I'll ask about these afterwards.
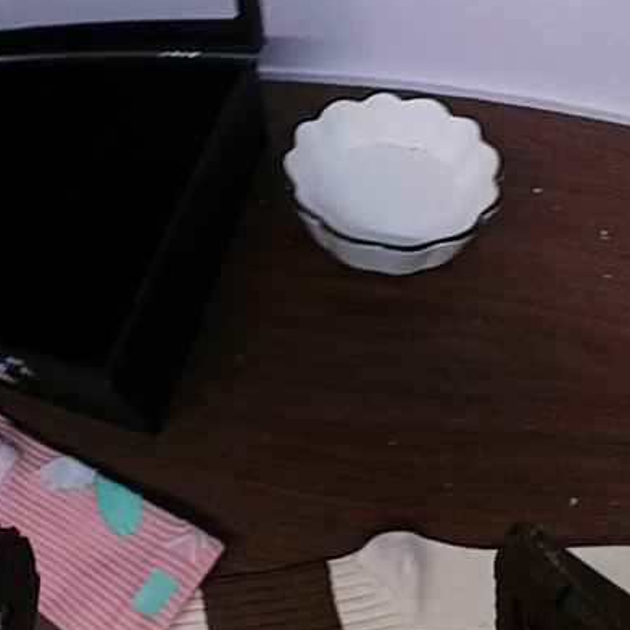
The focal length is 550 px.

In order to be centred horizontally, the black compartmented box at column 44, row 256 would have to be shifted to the right.
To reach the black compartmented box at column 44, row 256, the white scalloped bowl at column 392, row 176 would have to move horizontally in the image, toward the left.
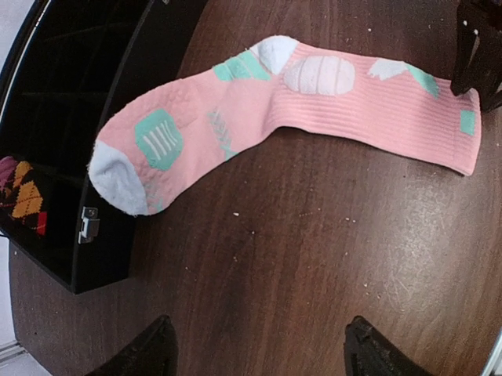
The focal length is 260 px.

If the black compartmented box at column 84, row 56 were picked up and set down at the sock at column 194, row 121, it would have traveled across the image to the right.
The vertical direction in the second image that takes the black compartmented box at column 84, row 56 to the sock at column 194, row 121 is down.
